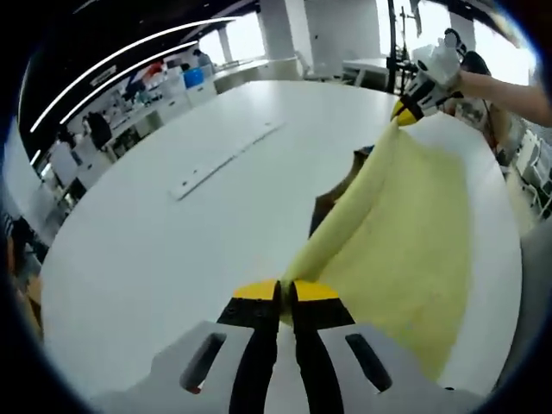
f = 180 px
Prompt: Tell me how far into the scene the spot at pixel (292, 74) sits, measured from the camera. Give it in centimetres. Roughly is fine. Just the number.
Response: 265

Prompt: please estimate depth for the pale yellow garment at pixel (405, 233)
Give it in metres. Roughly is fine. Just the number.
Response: 0.16

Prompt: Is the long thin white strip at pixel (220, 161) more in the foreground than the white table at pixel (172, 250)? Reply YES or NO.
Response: NO.

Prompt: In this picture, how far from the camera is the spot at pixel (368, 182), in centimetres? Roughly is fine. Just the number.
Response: 20

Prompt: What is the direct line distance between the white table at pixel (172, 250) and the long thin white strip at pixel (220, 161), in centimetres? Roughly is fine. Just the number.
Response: 18

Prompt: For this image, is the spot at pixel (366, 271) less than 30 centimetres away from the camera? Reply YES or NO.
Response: YES.

